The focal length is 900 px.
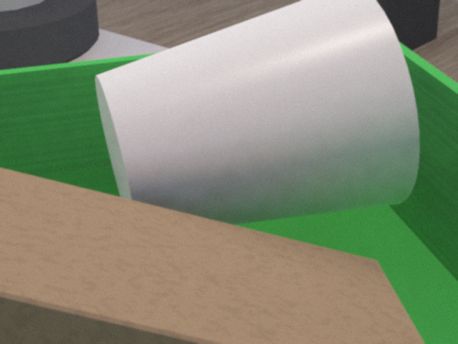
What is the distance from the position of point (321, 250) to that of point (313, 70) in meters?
0.060

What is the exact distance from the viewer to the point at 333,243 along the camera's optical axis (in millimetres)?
374

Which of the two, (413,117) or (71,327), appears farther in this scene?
(413,117)

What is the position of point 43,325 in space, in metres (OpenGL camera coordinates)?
(-0.038, -0.031, -0.185)

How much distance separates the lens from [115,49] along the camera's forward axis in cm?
60.8

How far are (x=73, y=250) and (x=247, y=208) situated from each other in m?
0.098

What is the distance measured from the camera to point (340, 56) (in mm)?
294

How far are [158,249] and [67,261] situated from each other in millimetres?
32

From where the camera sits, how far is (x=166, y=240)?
0.801 feet

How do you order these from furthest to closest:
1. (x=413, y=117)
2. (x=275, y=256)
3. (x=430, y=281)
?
(x=430, y=281) → (x=413, y=117) → (x=275, y=256)

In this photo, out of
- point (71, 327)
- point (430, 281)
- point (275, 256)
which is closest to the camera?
point (71, 327)

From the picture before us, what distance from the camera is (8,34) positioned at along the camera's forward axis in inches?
21.60

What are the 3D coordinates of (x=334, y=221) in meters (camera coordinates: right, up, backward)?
(0.046, -0.021, -0.390)

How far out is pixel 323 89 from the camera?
29.2 cm

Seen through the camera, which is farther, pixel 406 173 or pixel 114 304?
pixel 406 173

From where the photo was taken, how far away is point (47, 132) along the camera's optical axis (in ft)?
1.214

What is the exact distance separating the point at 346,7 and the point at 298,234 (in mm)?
112

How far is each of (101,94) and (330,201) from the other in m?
0.087

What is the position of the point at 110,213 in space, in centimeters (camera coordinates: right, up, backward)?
(-3.3, -1.2, -25.4)

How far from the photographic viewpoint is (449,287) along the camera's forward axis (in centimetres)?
34.3

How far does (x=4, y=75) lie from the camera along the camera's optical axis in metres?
0.355

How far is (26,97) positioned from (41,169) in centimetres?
3.2

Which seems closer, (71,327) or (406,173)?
(71,327)
